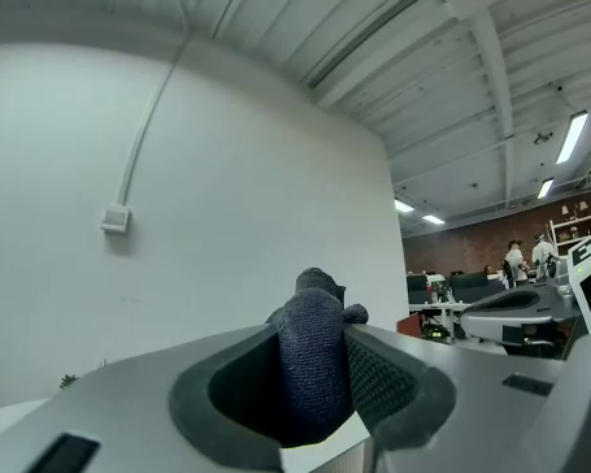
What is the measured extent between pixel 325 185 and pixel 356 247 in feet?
1.481

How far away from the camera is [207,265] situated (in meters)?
0.716

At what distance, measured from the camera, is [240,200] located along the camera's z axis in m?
0.839

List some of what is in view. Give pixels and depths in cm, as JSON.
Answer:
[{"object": "cloth", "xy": [312, 360], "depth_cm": 9.2}]

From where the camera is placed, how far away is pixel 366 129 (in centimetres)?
170.0

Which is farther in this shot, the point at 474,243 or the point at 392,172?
the point at 474,243

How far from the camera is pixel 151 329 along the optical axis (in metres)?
0.558

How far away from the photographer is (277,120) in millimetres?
1043

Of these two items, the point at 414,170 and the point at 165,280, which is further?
the point at 414,170

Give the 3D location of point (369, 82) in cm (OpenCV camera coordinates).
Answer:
(58.1, -123.5, 125.3)

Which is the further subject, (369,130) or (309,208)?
(369,130)

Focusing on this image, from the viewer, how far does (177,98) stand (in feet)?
2.354

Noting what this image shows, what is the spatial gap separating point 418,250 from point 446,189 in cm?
226.7

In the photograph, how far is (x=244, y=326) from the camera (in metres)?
0.750

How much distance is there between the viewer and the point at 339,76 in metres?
1.185

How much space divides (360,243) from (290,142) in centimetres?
78.7

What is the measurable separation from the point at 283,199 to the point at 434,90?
1666 millimetres

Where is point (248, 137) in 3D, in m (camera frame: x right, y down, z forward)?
(-0.240, -0.500, 0.913)
